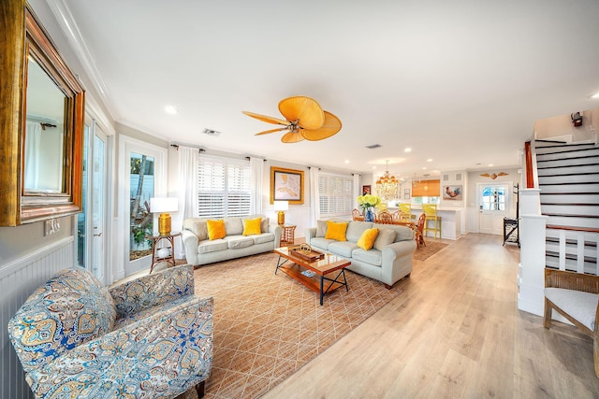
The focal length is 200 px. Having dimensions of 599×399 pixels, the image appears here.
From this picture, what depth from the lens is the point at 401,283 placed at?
3.05m

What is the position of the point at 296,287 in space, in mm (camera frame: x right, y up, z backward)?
(-49, -1303, -2914)

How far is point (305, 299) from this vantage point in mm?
2572

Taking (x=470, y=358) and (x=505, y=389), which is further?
(x=470, y=358)

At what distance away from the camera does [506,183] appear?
6844 millimetres

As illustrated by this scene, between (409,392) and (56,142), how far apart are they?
115 inches

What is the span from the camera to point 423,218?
5.26 meters

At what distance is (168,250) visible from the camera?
3646mm

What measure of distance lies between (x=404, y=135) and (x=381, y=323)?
3.16 meters

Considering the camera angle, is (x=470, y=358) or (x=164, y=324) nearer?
(x=164, y=324)

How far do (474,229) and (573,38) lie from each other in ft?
26.1

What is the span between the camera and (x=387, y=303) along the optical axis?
248 cm

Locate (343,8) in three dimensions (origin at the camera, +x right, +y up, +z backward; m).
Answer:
(0.28, 1.21, -1.25)

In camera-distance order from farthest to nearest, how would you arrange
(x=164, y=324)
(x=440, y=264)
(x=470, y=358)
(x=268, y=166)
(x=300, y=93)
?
1. (x=268, y=166)
2. (x=440, y=264)
3. (x=300, y=93)
4. (x=470, y=358)
5. (x=164, y=324)

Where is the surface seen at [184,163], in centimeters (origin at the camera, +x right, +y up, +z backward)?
(-249, 77, -427)

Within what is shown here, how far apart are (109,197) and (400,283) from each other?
4.52 metres

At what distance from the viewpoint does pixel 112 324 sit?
1.32 metres

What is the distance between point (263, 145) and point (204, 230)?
224 cm

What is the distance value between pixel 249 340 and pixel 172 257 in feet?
8.53

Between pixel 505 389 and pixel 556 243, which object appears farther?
pixel 556 243

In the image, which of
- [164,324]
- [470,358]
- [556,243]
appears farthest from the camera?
[556,243]

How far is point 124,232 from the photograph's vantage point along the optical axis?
10.7ft

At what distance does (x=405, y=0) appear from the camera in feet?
3.93
